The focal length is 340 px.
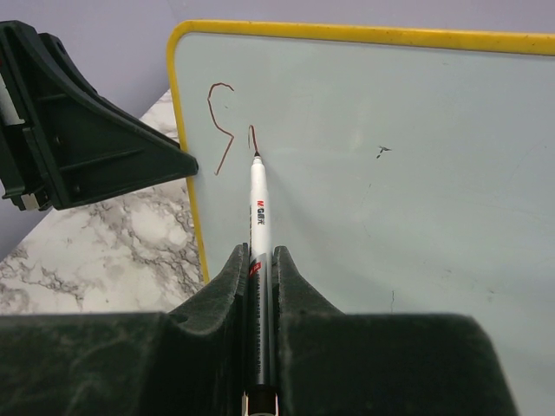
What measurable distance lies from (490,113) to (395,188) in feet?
0.161

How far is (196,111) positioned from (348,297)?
148 millimetres

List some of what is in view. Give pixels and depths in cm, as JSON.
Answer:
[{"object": "whiteboard", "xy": [390, 104], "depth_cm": 14.2}, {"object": "white marker", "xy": [258, 209], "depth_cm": 15.9}]

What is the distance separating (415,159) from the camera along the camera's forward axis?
14.6 cm

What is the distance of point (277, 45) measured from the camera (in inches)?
6.27

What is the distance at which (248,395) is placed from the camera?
0.086 metres

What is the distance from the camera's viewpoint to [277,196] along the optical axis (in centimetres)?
20.3

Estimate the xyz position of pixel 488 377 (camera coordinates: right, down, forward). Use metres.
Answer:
(0.019, 0.015, 0.030)

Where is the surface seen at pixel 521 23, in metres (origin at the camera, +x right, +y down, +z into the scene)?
(0.298, -0.231, 0.415)

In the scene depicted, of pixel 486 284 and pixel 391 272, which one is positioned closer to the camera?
pixel 486 284

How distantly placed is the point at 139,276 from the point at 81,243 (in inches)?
4.96

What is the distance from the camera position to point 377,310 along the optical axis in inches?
7.82

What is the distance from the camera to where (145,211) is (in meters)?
0.491

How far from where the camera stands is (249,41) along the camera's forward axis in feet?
0.546

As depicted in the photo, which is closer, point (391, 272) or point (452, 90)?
point (452, 90)

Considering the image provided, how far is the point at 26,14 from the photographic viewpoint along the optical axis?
48.3 centimetres

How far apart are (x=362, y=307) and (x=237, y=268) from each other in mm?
115

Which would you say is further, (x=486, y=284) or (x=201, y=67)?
(x=201, y=67)
